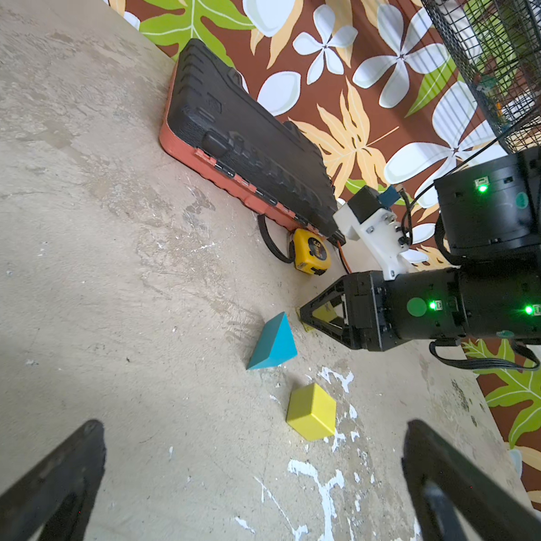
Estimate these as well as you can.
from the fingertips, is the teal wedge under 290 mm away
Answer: Yes
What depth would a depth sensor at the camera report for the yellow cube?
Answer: ~251 mm
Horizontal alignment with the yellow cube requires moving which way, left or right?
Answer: Right
